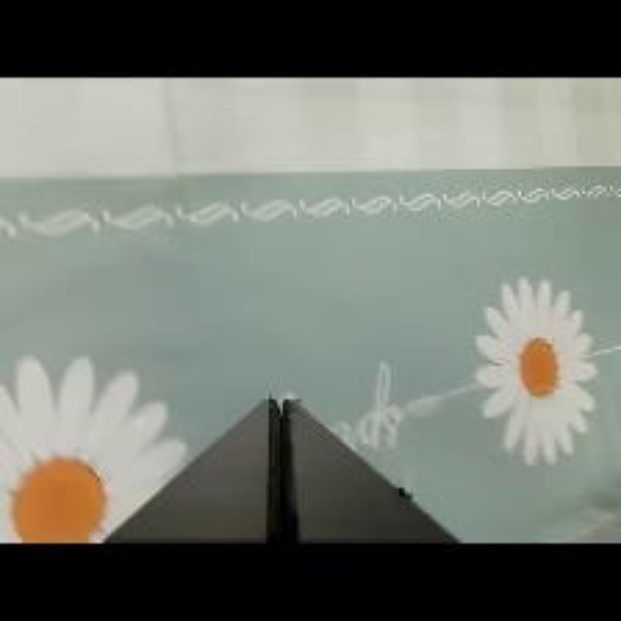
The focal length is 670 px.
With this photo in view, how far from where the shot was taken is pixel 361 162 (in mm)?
373

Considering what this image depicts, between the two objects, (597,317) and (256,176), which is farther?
(597,317)

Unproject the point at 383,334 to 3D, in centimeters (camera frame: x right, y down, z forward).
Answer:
(5.3, 0.7, 37.6)

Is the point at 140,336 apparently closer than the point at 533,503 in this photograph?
Yes

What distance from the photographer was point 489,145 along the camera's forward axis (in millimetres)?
430

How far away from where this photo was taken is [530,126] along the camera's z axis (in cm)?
45.3

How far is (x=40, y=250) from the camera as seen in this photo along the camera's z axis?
0.914 ft

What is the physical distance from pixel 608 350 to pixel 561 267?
0.08m

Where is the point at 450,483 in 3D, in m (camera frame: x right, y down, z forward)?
(0.096, 0.096, 0.395)

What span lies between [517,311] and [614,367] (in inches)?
4.39

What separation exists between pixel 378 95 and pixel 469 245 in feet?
0.36

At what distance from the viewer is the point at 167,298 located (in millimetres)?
308

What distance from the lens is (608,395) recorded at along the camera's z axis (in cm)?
48.3

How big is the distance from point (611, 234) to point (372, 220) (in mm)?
228

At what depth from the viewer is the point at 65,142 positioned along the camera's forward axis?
0.28 meters

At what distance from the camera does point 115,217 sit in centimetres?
29.7

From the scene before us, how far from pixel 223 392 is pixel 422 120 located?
0.21 m

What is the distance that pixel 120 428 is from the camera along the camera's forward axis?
0.29 m

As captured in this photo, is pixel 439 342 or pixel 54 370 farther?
pixel 439 342

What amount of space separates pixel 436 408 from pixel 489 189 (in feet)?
0.48

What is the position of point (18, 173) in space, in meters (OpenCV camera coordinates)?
(-0.112, -0.061, 0.275)
